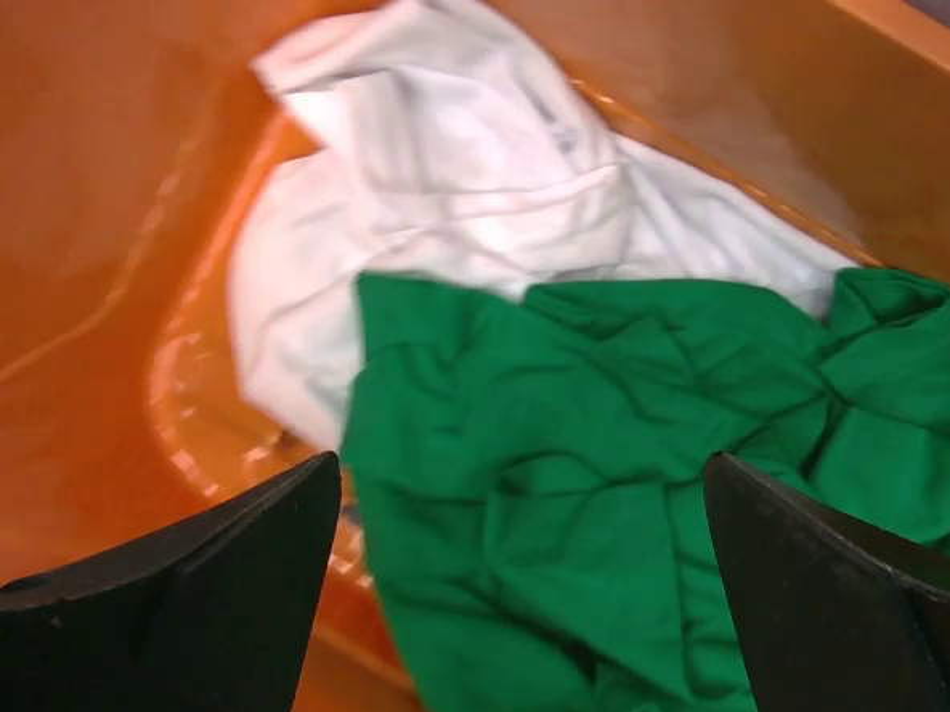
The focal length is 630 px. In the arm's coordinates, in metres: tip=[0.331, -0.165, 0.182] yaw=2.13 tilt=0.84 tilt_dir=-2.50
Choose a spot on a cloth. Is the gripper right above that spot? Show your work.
Cloth: pixel (530, 445)
Spot straight below the gripper: (549, 427)
Error right in the image ≈ -0.008 m
Error up in the image ≈ -0.008 m
Image right, in the arm's axes = (cos(yaw), sin(yaw)) = (cos(2.13), sin(2.13)) = (-0.531, 0.848)
Image up, in the arm's axes = (-sin(yaw), cos(yaw)) = (-0.848, -0.531)
Move = error right × image right + error up × image up = -0.008 × (-0.531, 0.848) + (-0.008) × (-0.848, -0.531) = (0.011, -0.003) m
New position = tip + move = (0.331, -0.165) + (0.011, -0.003) = (0.342, -0.168) m
Distance to move = √(0.011² + (-0.003)²) = 0.011 m
Lined up (within 0.02 m)? 0.011 < 0.02, so yes
